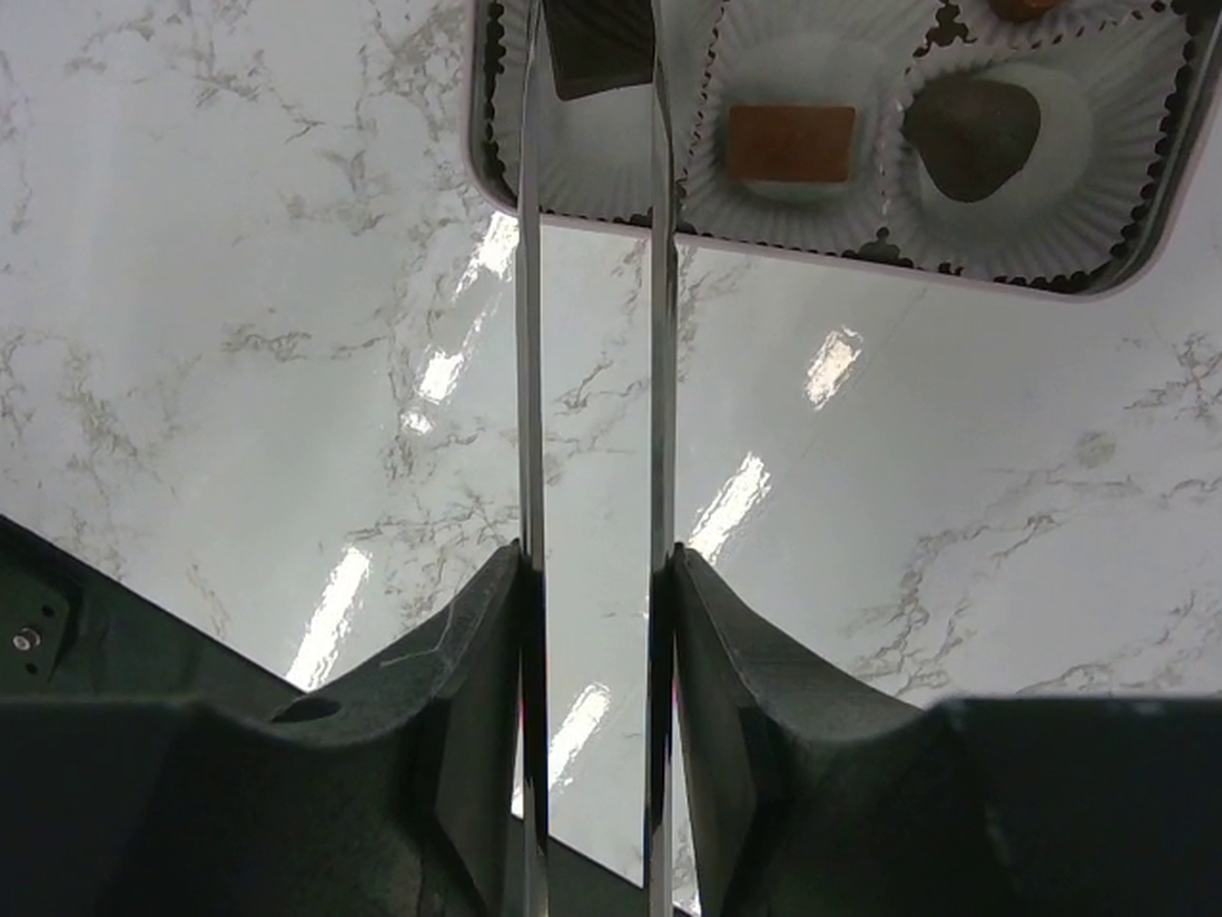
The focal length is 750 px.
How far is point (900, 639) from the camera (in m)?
0.291
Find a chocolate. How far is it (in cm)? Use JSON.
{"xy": [974, 128], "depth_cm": 20.4}
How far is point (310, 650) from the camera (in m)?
0.346
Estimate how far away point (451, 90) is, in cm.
25.0
